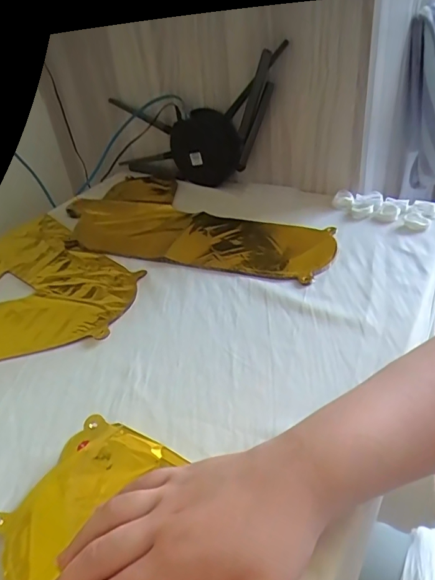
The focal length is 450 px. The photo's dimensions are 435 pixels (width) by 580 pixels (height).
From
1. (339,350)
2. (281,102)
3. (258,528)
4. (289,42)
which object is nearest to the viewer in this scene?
(258,528)

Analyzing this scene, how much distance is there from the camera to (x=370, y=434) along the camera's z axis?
0.27m

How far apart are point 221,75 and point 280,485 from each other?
57.3 centimetres

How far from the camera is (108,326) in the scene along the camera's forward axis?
0.45m

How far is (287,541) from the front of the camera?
239 millimetres

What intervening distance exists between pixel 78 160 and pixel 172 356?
59.4 centimetres

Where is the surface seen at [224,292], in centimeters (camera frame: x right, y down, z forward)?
(0.7, 0.3, 48.2)

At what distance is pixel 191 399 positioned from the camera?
36.7 centimetres

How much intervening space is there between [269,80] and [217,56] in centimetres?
9.1

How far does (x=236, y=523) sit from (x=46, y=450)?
0.17m

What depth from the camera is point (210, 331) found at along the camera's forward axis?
0.43 metres

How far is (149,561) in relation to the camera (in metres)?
0.24

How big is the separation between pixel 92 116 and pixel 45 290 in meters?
0.41

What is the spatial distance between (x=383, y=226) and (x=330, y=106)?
0.18m

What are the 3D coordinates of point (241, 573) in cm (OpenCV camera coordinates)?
(1.2, 14.6, 23.0)

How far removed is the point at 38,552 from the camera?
0.28 meters

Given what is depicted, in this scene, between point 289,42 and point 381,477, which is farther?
point 289,42

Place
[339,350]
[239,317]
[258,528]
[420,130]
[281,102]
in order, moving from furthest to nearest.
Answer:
[420,130] → [281,102] → [239,317] → [339,350] → [258,528]

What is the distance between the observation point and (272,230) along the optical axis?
0.58m

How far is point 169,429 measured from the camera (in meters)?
0.35

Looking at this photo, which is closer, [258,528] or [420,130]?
[258,528]

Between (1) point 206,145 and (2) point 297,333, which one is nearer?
(2) point 297,333

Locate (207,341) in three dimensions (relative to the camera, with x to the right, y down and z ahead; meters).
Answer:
(-0.009, 0.049, 0.423)
